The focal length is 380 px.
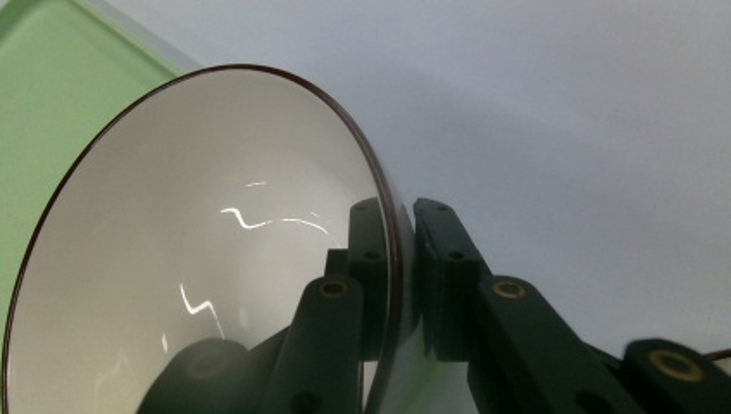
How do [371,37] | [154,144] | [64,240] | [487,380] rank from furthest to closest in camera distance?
[371,37] > [64,240] > [154,144] > [487,380]

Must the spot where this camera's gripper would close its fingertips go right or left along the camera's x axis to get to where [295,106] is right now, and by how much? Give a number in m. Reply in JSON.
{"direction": "left", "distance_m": 0.026}

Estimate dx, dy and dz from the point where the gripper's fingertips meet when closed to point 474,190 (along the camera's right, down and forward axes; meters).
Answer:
(0.035, -0.013, 0.036)

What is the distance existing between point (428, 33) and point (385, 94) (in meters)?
0.036

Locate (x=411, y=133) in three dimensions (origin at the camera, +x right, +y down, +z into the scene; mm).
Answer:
(20, -32, 163)

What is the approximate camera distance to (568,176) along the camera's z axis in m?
0.140

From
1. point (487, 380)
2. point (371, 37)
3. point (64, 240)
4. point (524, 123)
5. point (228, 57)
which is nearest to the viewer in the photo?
point (487, 380)

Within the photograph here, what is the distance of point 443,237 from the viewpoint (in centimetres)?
8.2

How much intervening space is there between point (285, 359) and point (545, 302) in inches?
1.77

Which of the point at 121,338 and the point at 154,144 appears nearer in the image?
the point at 154,144

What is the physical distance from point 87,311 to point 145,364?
1.09 inches

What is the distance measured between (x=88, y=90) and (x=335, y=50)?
16.2 centimetres

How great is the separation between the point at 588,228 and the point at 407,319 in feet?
0.303

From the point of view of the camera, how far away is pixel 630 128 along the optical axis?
13.8cm

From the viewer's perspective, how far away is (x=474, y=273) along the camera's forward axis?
0.074m

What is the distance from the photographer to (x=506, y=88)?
0.515ft

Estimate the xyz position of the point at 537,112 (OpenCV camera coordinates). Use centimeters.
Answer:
(6.9, -3.8, 15.0)

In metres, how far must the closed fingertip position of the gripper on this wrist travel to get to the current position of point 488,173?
0.058

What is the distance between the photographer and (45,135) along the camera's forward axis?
0.230 m

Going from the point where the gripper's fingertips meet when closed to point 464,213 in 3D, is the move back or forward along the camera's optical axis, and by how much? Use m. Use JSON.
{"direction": "forward", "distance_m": 0.035}

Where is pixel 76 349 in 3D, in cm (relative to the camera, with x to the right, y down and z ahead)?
(-9.3, 4.6, 12.0)

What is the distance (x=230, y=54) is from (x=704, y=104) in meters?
0.217

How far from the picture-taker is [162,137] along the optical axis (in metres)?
0.098

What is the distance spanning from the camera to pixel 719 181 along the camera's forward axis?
0.126 meters

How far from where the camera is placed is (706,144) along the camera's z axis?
5.11 inches

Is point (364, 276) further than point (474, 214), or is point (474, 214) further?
point (474, 214)

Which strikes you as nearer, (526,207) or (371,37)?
(526,207)
